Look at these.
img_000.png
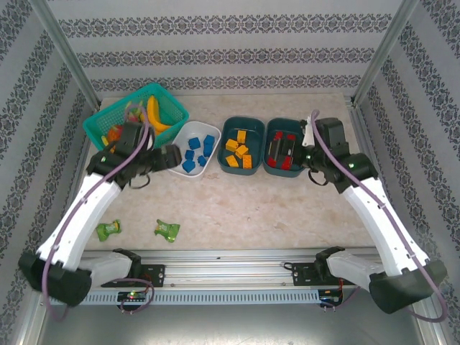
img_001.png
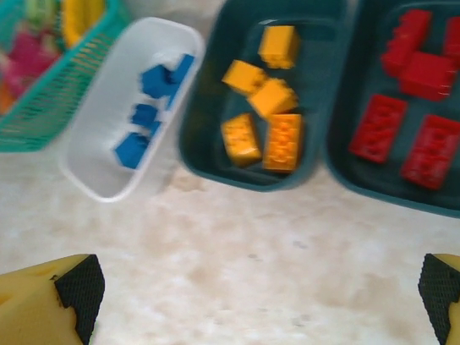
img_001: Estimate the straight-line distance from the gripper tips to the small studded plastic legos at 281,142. Roughly 28.2 cm.
